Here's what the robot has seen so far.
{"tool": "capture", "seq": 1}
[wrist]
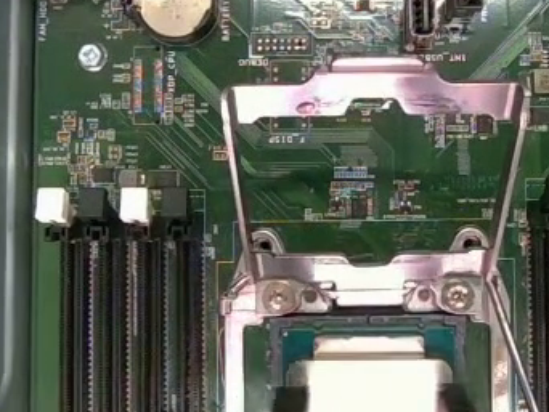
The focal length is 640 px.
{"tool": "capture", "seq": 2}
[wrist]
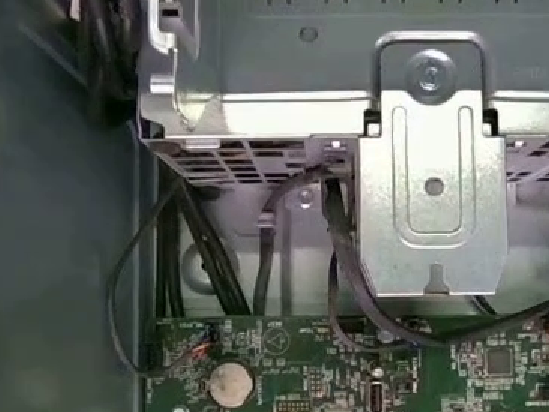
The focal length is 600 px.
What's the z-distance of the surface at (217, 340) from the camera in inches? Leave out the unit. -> 10.6
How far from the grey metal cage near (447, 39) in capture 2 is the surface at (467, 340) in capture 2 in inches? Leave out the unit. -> 5.1
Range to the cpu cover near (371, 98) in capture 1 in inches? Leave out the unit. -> 6.7
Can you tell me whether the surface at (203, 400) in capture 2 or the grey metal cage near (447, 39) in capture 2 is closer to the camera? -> grey metal cage near (447, 39) in capture 2
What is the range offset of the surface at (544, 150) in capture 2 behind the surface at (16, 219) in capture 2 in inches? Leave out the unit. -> 2.5
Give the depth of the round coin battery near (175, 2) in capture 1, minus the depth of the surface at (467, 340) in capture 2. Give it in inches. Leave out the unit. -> -3.4
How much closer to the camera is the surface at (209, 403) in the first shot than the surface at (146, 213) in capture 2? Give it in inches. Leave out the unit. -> 4.3
